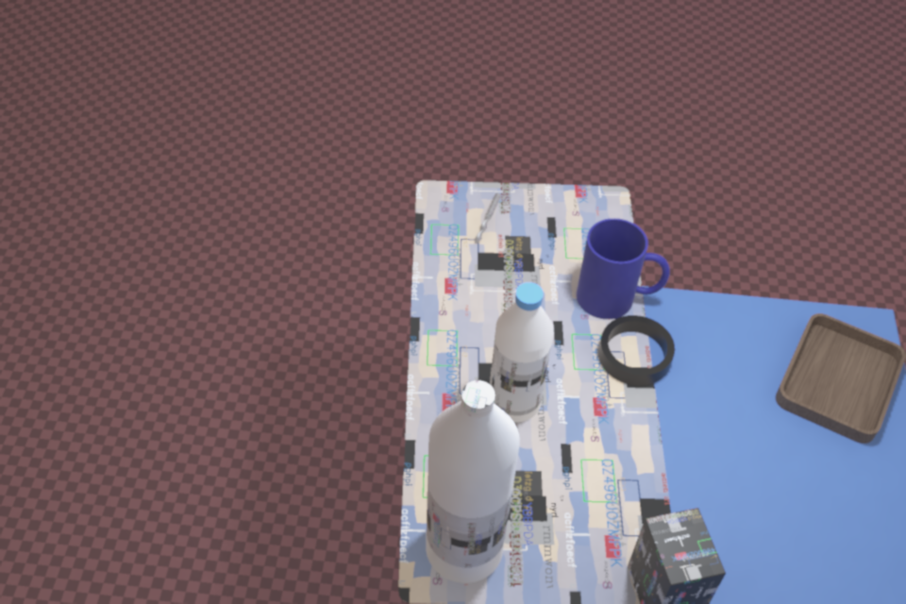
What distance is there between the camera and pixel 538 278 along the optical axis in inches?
57.52

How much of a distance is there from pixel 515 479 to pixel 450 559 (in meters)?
0.159

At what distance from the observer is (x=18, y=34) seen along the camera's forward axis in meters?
3.242

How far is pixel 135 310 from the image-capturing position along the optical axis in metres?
2.593

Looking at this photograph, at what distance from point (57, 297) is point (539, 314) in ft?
5.846

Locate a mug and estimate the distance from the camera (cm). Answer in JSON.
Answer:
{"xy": [612, 279], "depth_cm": 135.6}

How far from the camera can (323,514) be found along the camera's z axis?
2.268m

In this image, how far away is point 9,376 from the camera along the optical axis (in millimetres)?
2463

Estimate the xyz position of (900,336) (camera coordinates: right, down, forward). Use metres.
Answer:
(1.104, 0.085, 2.619)

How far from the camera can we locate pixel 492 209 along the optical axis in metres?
1.528

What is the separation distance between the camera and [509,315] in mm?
1196

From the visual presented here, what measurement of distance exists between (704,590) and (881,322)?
0.537 meters

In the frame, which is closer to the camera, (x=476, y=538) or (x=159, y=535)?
(x=476, y=538)

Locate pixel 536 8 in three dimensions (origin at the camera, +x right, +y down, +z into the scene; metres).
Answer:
(0.268, -0.939, 3.404)

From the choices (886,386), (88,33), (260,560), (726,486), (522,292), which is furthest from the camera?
(88,33)

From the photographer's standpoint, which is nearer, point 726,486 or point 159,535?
point 726,486

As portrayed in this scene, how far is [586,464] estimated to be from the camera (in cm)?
128.0

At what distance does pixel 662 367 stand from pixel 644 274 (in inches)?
55.18
